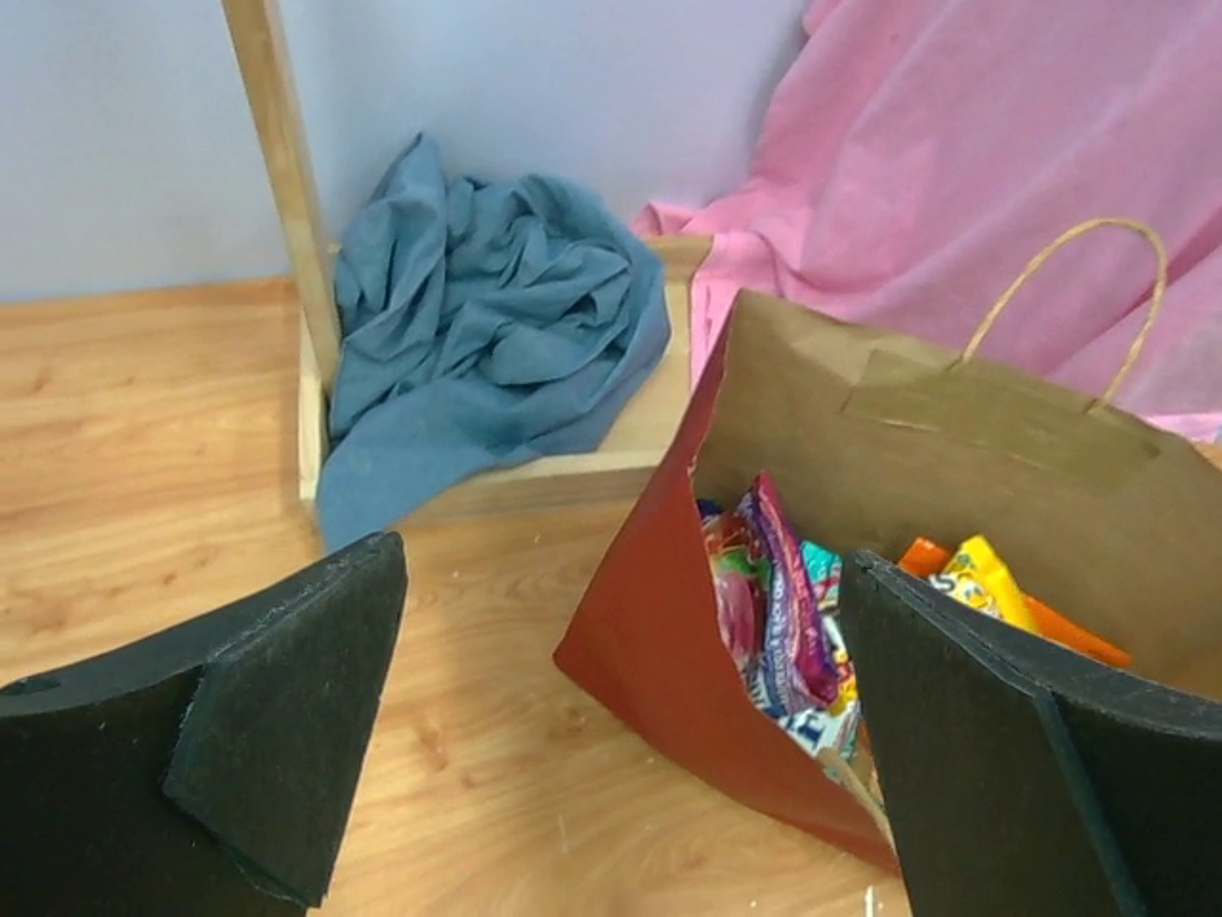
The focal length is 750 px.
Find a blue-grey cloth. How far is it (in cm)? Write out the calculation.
Pixel: (503, 306)
Endpoints: (344, 340), (656, 364)
Size in the image = sqrt((656 - 344)^2 + (364 - 340)^2) = 313 px
Real size: about 23.3 cm
Depth = focal length * real size / size in the image = 750 * 23.3 / 313 = 55.8 cm
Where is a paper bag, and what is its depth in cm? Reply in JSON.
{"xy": [888, 438], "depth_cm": 40.0}
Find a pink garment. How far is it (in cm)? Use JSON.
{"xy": [944, 134], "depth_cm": 53.0}
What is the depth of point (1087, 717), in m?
0.070
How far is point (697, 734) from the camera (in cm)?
34.1
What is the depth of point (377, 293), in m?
0.513
